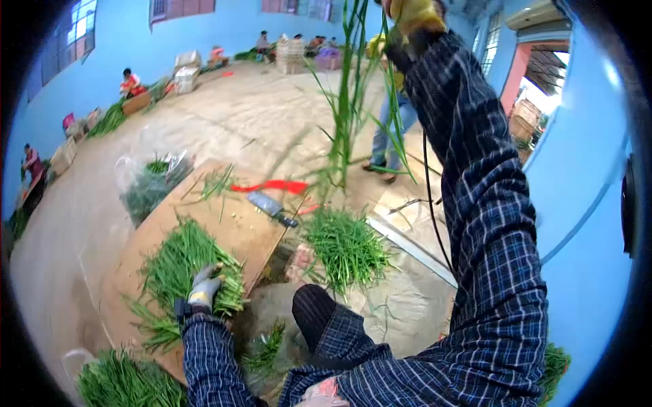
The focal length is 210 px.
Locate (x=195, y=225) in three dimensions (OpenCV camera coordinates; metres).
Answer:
(-0.473, 0.073, 0.685)

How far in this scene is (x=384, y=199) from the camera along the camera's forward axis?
4.737 ft

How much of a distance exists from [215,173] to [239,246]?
456 mm

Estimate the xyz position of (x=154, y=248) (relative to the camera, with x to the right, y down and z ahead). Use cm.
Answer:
(-64.3, 16.8, 60.6)

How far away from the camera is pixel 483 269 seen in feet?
0.46

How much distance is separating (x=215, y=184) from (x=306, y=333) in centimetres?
73.8

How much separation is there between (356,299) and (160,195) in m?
1.18

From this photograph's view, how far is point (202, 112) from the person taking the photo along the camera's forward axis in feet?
7.95

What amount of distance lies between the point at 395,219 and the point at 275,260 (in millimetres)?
827

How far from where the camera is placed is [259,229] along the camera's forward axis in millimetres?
746

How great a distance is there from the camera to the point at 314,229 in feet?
3.94

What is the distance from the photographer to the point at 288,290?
0.82m

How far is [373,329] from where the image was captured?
2.805 feet

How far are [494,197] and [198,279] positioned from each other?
0.65 metres

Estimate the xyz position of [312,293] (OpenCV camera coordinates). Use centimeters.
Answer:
(-1.9, 23.2, 51.4)

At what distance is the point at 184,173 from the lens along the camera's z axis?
1079 mm

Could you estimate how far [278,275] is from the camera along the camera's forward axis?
3.333 feet
